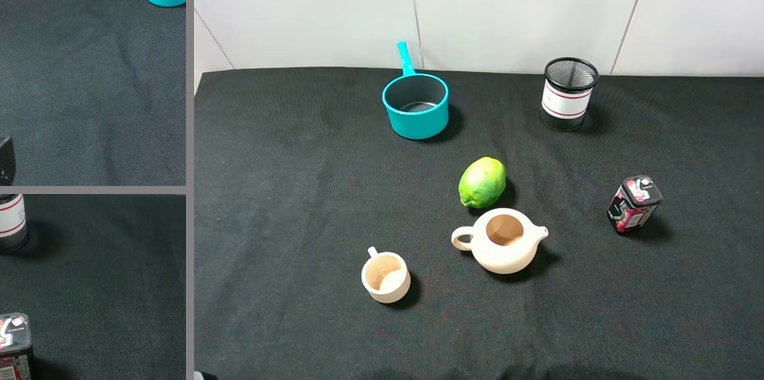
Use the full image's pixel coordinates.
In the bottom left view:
Prompt: Seen from the camera, which is farther off, the red can at (8, 352) or the surface at (5, 271)?
Response: the surface at (5, 271)

Prompt: Estimate how far from the lens the surface at (68, 331) is.
Response: about 18.1 inches

Prompt: Does the surface at (29, 274) appear deeper in the image than the surface at (71, 362)? Return a boolean.
Response: true

Prompt: What depth would a depth sensor at the camera report for the surface at (118, 240)?
Response: about 22.7 inches

Prompt: Find the distance between the surface at (27, 214) and the camera.
Response: about 24.0 inches

